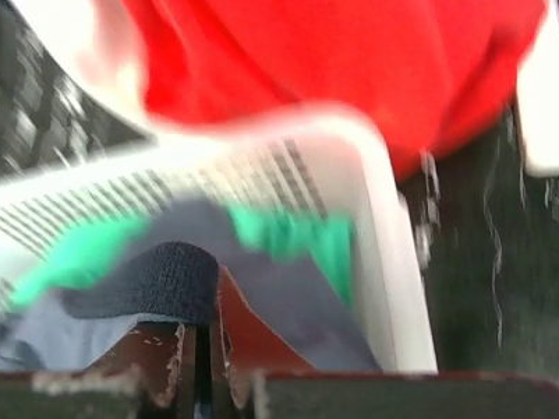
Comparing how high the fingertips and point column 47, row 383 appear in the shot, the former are higher.
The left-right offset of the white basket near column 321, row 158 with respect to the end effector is 69 mm right.
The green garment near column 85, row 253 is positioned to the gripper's left.
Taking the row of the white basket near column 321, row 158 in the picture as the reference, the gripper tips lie below it.
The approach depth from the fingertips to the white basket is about 152 mm.
